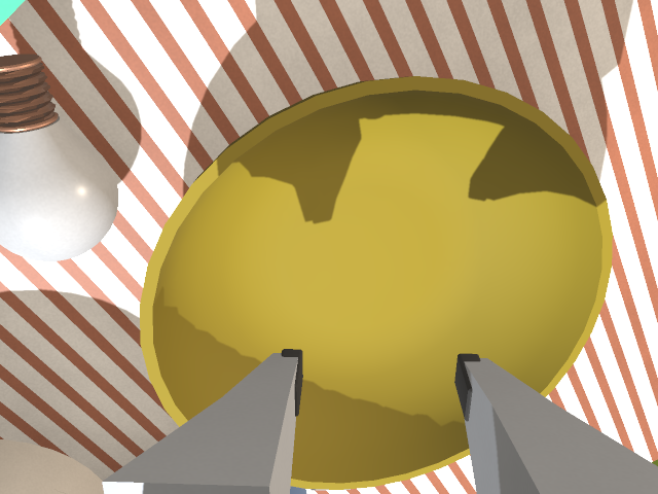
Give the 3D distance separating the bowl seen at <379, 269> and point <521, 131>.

Roughly 6.2 centimetres.

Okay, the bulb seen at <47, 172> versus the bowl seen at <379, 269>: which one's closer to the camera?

The bulb.

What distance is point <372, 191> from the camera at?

Roughly 17.8 centimetres.

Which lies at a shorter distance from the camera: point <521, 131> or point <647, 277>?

Point <521, 131>.

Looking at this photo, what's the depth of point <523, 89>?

Roughly 17.7 centimetres.

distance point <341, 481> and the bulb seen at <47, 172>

Roughly 12.4 centimetres.

